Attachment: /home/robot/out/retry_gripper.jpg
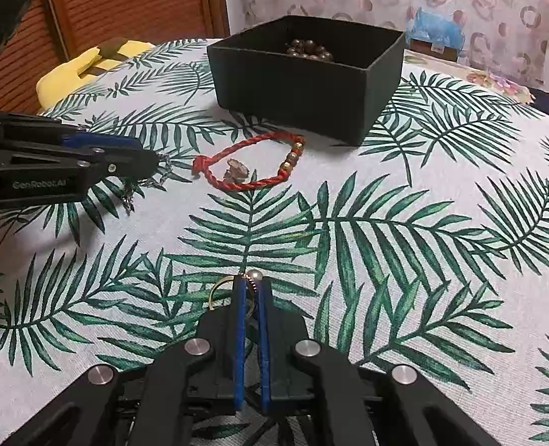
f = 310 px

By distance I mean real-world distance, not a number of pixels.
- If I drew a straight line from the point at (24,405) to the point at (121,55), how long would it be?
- 76.1 cm.
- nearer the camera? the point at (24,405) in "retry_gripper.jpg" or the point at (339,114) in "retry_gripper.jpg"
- The point at (24,405) in "retry_gripper.jpg".
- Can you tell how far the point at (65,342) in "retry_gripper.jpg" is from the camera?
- 11.8 cm.
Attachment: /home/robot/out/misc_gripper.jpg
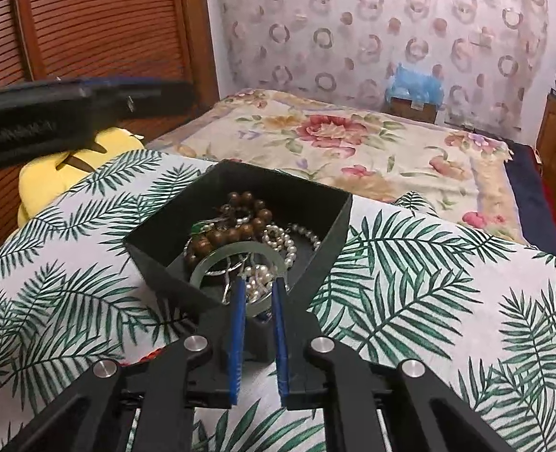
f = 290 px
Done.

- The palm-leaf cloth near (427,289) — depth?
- 21.3 cm.
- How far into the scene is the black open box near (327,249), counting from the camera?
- 19.9 cm.
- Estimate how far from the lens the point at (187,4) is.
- 97.5 cm.
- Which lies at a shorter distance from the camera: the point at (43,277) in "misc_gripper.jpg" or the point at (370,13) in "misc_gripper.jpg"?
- The point at (43,277) in "misc_gripper.jpg".
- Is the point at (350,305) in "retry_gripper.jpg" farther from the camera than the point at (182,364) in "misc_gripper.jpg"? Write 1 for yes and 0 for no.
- 1
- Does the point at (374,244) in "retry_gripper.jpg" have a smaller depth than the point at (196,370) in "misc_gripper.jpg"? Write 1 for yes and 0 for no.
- 0
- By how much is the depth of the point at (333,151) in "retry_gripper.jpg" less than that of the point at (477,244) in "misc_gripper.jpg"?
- 3.9 cm.
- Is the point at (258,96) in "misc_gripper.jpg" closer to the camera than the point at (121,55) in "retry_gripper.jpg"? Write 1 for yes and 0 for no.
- 0
